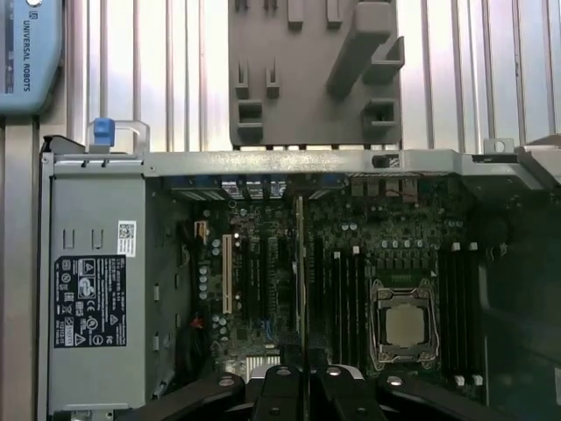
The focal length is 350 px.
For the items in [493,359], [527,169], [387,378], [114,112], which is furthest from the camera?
[114,112]

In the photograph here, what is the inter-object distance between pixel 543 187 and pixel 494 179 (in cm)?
3.4

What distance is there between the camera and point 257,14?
1.372ft

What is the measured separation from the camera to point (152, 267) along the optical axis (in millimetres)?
261

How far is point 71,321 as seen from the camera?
0.789 feet

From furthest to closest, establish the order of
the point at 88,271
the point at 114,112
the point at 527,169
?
the point at 114,112
the point at 527,169
the point at 88,271

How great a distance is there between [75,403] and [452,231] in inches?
15.58

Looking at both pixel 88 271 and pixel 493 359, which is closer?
pixel 88 271

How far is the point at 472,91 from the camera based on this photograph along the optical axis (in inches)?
16.96

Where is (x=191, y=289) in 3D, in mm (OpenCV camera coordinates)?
(-97, 82, 386)

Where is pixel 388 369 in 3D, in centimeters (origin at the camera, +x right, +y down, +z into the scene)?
(12.4, 17.4, 39.0)

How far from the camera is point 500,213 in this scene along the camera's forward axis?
35.9 cm

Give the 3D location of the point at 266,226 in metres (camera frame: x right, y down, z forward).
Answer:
(-0.015, 0.013, 0.396)

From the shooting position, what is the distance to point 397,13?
17.04 inches

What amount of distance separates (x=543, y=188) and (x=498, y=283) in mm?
142

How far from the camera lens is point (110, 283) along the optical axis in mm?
243

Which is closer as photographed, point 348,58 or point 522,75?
point 348,58

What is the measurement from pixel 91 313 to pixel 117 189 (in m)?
0.089

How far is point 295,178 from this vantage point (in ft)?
0.922

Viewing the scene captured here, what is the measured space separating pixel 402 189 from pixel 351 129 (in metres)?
0.100

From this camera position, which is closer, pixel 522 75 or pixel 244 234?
pixel 244 234

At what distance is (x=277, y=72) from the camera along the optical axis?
0.394 m

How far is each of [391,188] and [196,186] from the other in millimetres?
208
